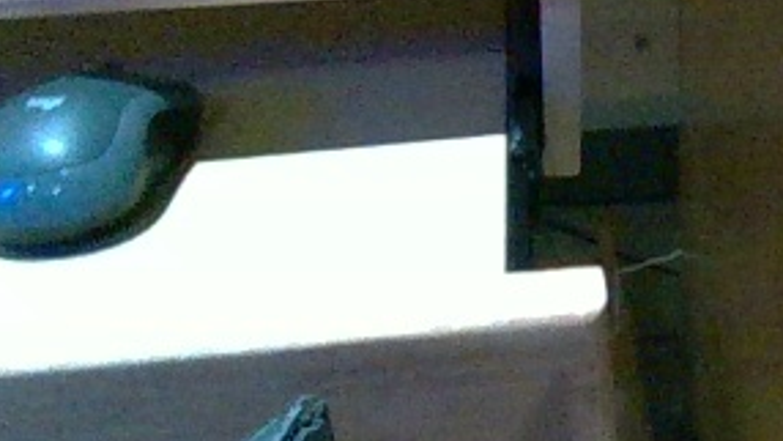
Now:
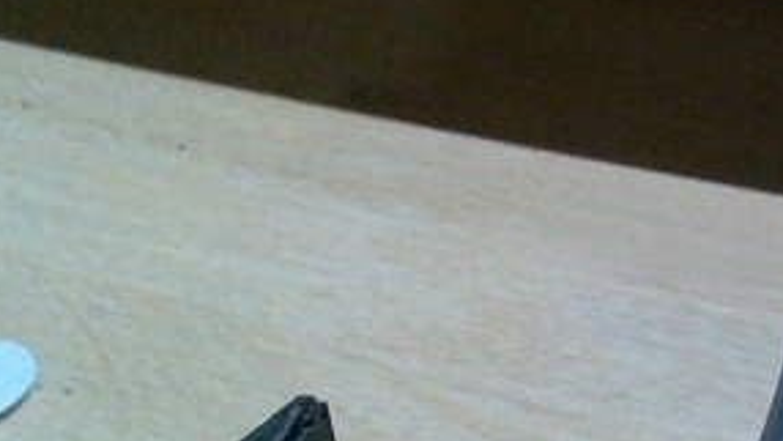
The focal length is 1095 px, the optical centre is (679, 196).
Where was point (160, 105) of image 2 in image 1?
out of view
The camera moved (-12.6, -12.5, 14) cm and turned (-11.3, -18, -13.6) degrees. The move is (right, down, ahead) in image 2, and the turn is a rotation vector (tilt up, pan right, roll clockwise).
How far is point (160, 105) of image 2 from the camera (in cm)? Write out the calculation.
Same point in image 1: out of view, so can't triangulate
Depth by eye ≈ 29.6 cm
